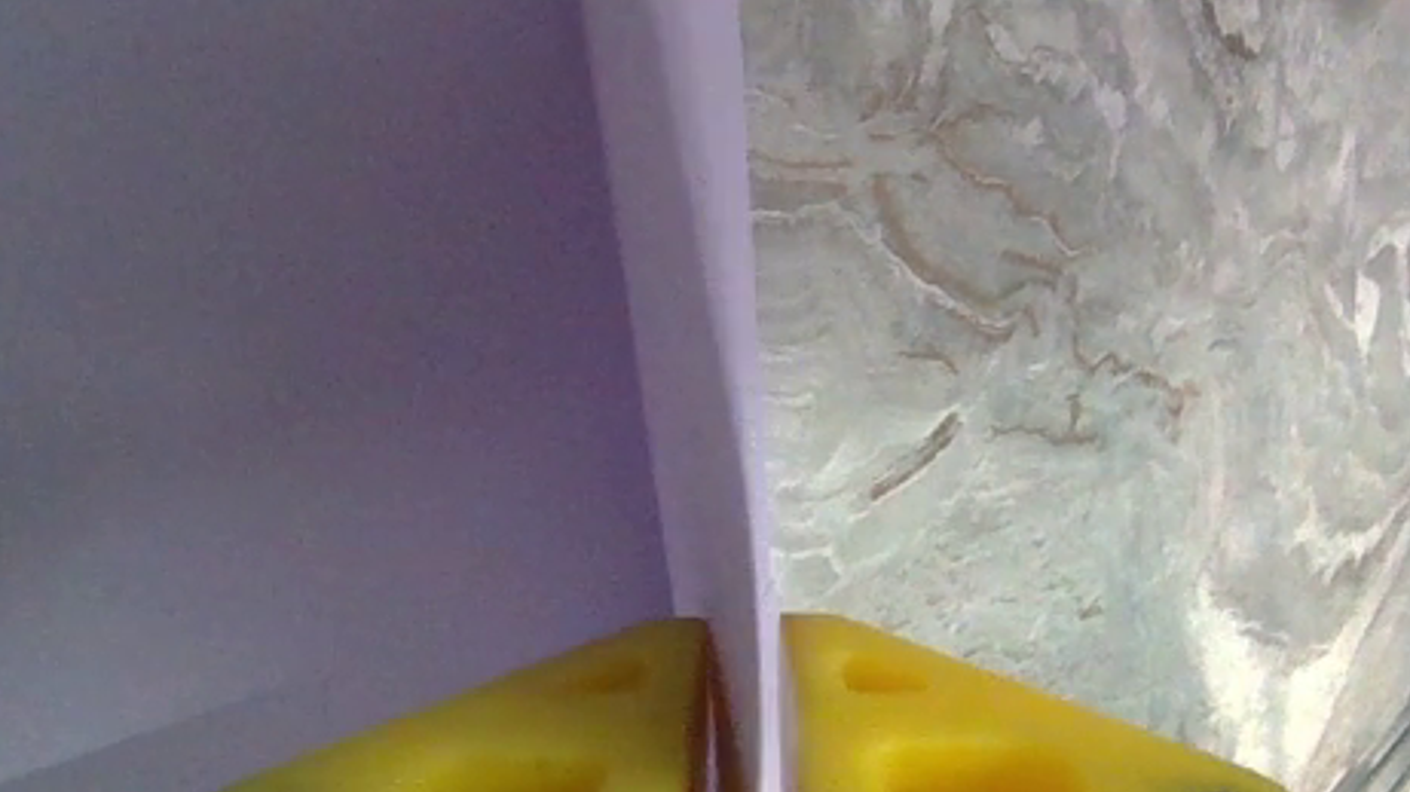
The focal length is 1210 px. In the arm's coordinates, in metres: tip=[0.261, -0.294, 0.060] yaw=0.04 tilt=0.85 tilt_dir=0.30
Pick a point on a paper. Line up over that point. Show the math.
Paper: at (240, 334)
Going straight down, the gripper lands at: (437, 514)
Gap right in the image ≈ -0.017 m
Gap up in the image ≈ 0.024 m
Image right, in the arm's axes = (cos(yaw), sin(yaw)) = (cos(0.04), sin(0.04)) = (0.999, 0.040)
Image up, in the arm's axes = (-sin(yaw), cos(yaw)) = (-0.040, 0.999)
Move = gap right × image right + gap up × image up = -0.017 × (0.999, 0.040) + 0.024 × (-0.040, 0.999) = (-0.018, 0.023) m
Target = tip + move = (0.261, -0.294) + (-0.018, 0.023) = (0.243, -0.271) m
Length of the move = √((-0.018)² + 0.023²) = 0.029 m
Lined up already (within 0.02 m)? 0.029 ≥ 0.02, so no
